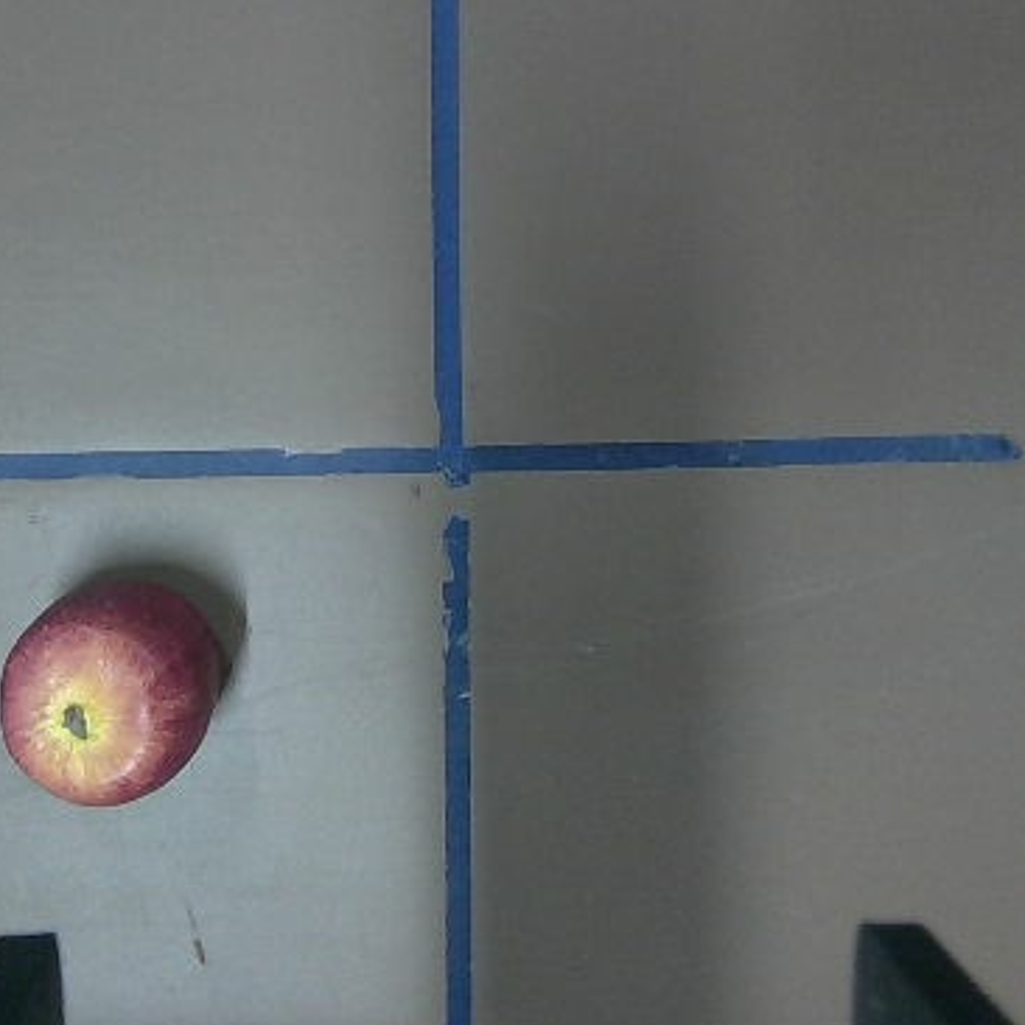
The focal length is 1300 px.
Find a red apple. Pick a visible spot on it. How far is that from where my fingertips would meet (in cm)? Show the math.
Where the fingertips would meet: pixel (450, 955), depth ≈ 16.0 cm
Red apple: pixel (113, 679), depth ≈ 43.7 cm
Forward = object depth - fingertip depth = 43.7 - 16.0 = 27.7 cm
Right of the fingertips ≈ -9.2 cm
Down from the fingertips ≈ 0.6 cm
Straight-line distance = sqrt(forward^2 + right^2 + down^2) = sqrt(27.7^2 + (-9.2)^2 + 0.6^2) = 29.2 cm
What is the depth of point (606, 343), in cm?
47.9
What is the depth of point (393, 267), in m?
0.477
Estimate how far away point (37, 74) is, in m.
0.471
